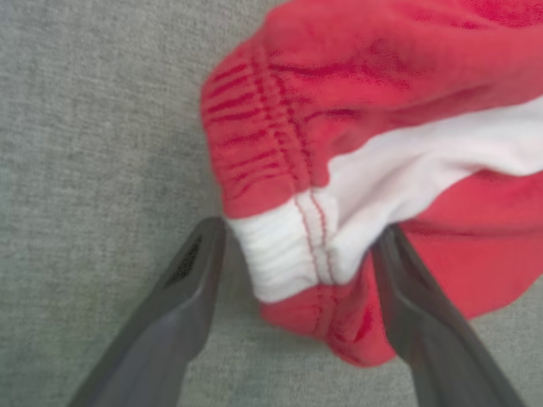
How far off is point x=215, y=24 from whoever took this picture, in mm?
It's 120 mm away.
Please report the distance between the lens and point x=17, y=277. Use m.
About 0.093 m.
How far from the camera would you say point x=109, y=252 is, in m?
Roughly 0.102 m from the viewpoint.
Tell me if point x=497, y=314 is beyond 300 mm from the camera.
no
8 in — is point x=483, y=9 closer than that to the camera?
yes
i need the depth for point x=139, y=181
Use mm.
Close to 106 mm.
